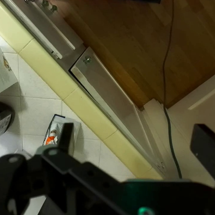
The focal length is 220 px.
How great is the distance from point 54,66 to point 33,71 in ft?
0.181

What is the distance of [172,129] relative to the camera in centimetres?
109.9

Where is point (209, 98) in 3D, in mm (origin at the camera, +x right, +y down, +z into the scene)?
(560, -52, 1259)

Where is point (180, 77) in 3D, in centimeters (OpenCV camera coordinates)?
(48.1, -20.1, 149.5)

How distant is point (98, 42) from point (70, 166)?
138.2 centimetres

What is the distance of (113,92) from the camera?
3.268 feet

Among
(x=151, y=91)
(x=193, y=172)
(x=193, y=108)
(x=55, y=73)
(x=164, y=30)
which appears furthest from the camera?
(x=151, y=91)

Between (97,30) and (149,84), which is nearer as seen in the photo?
(97,30)

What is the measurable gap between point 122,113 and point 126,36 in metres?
0.746

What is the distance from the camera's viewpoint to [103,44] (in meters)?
1.411

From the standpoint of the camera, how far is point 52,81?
534mm

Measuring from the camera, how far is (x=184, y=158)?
80.1 centimetres

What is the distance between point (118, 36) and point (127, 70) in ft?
0.748

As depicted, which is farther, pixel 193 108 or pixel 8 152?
pixel 193 108

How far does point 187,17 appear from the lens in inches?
53.83

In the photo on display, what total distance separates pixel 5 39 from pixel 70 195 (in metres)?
0.500

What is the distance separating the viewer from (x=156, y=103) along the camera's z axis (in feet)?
4.850

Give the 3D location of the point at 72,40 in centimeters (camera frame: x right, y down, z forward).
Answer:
(-16.9, -32.6, 104.9)

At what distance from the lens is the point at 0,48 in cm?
50.6

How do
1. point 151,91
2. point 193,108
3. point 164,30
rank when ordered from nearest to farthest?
point 193,108, point 164,30, point 151,91

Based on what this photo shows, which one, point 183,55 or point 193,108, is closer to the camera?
point 193,108

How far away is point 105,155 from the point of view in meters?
0.612

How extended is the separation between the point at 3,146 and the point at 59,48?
0.322m
